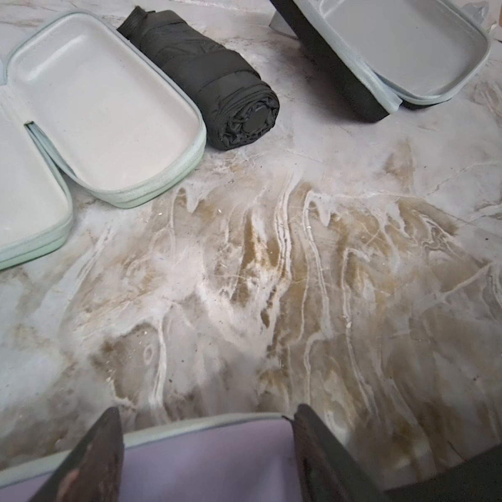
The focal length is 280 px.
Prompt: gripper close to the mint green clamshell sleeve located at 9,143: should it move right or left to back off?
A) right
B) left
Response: A

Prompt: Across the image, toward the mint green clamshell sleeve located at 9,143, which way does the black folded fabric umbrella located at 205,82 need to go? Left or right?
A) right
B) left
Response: B

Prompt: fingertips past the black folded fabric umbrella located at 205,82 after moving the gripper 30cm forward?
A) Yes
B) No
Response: A

